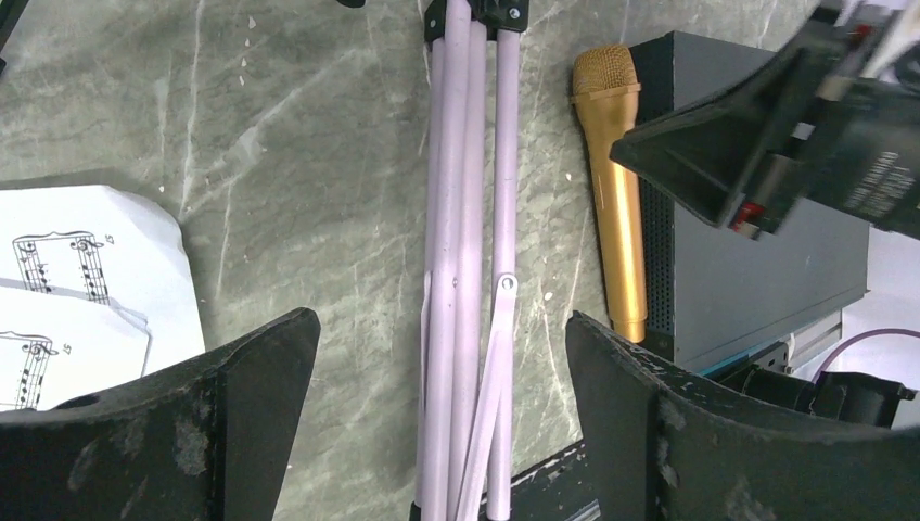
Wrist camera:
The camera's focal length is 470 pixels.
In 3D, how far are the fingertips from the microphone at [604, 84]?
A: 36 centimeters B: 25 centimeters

B: 25 centimeters

